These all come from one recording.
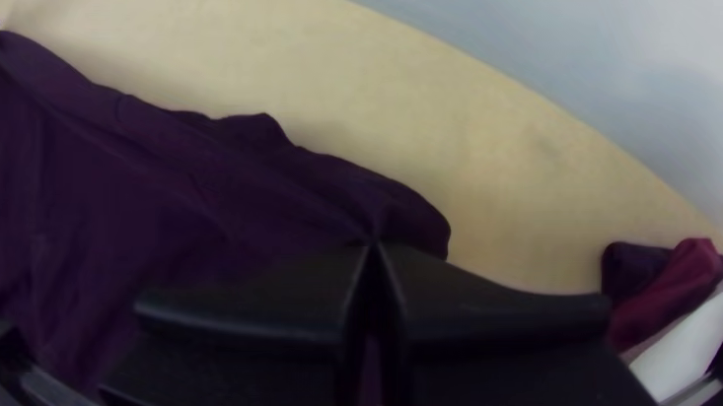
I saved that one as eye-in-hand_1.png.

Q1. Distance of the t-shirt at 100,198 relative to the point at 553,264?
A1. Roughly 11.9 in

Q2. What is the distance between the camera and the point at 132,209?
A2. Roughly 7.0 in

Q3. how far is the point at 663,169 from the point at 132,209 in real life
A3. Roughly 18.9 in

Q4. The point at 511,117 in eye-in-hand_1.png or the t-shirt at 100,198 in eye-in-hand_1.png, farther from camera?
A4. The point at 511,117 in eye-in-hand_1.png

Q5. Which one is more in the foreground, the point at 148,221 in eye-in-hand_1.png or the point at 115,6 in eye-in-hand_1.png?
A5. The point at 148,221 in eye-in-hand_1.png

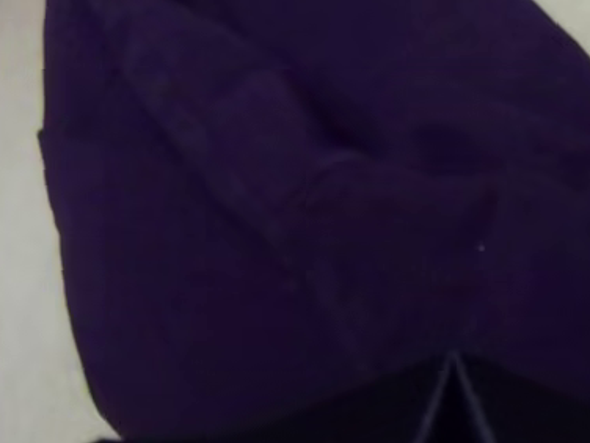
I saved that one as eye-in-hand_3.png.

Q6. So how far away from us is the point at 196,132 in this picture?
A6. Roughly 6.6 in

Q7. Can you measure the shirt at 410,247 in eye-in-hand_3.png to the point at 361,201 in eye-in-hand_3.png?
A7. Roughly 0.7 in

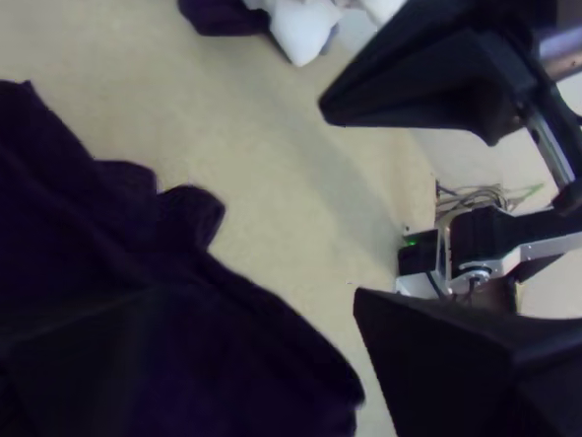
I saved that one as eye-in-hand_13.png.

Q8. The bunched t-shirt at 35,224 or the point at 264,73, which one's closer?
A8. The bunched t-shirt at 35,224

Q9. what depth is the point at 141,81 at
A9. Roughly 8.3 in

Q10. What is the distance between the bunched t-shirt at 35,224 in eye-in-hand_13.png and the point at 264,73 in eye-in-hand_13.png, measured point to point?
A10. Roughly 10.0 in

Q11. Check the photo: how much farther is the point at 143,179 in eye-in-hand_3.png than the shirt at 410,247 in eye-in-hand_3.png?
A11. Roughly 1.6 in

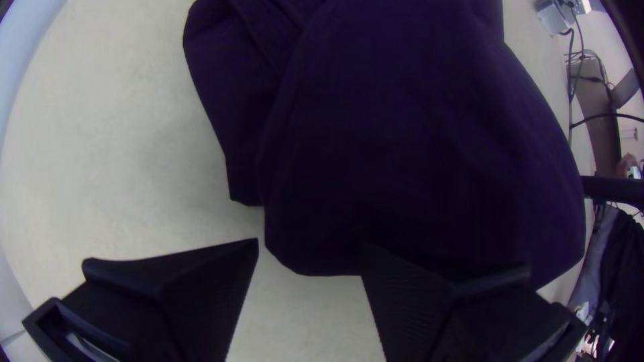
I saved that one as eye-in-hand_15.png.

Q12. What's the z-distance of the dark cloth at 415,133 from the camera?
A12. Roughly 4.3 in

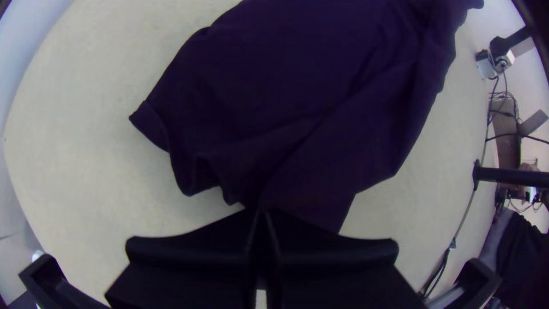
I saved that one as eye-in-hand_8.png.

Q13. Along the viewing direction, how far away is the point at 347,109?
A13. Roughly 6.1 in

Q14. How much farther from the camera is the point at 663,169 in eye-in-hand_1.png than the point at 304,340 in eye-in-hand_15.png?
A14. 4.6 in

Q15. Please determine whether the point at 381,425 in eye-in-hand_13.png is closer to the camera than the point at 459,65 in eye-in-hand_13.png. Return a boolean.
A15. False

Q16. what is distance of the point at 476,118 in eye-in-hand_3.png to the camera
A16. Roughly 5.4 in

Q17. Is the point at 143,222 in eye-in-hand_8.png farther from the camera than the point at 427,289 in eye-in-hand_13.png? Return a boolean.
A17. False

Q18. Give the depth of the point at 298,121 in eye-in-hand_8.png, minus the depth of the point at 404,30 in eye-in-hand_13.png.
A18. 1.1 in

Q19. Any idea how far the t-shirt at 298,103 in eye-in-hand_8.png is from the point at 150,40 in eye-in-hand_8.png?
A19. Roughly 6.1 in

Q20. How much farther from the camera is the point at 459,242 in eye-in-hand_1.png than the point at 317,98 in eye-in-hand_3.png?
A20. 1.4 in

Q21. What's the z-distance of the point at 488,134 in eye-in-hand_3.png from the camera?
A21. Roughly 5.3 in

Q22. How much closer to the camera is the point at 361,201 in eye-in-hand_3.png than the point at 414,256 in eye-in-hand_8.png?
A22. 1.8 in

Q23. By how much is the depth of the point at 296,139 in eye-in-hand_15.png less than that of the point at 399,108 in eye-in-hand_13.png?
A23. 1.3 in

